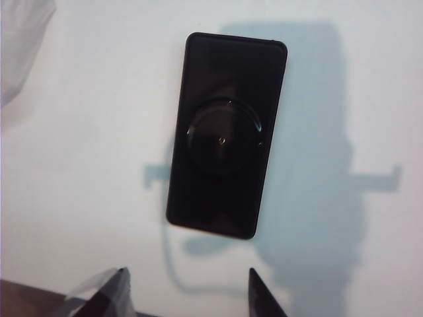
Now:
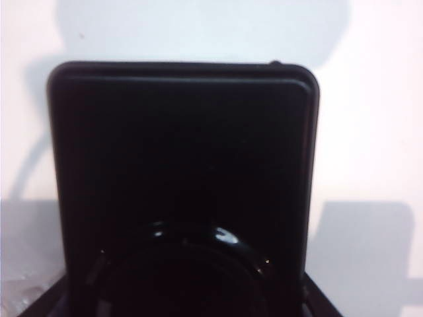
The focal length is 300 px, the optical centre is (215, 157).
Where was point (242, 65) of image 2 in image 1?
[258, 39]
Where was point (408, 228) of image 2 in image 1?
[327, 125]
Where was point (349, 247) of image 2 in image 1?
[298, 132]
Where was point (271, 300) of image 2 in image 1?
[257, 131]
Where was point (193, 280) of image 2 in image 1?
[229, 117]
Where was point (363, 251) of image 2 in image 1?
[305, 135]
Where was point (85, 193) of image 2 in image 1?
[194, 81]
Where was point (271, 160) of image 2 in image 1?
[264, 74]
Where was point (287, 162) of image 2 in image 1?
[270, 76]
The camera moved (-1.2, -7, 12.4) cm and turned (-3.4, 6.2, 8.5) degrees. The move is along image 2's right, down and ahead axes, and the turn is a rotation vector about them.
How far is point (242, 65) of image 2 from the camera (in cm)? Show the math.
In image 1: (258, 39)
Lens distortion: small
Without the rotation = (258, 39) rotated by (3.4, -6.2, -8.5) degrees = (207, 16)
Disparity in y = 16 - 65 = -49 px
Pixels from centre = 16 - 157 = -141 px
Depth = (focal length * move down - pixels from centre * move ahead) / disparity = (300 * (-7) - (-141) * 12.4) / (-49) = (-2100 - (-1748.4)) / (-49) = -351.6 / (-49) = 7.2 cm
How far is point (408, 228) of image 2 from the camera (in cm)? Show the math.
In image 1: (327, 125)
Lens distortion: small
Without the rotation = (327, 125) rotated by (3.4, -6.2, -8.5) degrees = (285, 95)
Disparity in y = 95 - 228 = -133 px
Pixels from centre = 95 - 157 = -62 px
Depth = (focal length * move down - pixels from centre * move ahead) / disparity = (300 * (-7) - (-62) * 12.4) / (-133) = (-2100 - (-768.8)) / (-133) = -1331.2 / (-133) = 10.0 cm
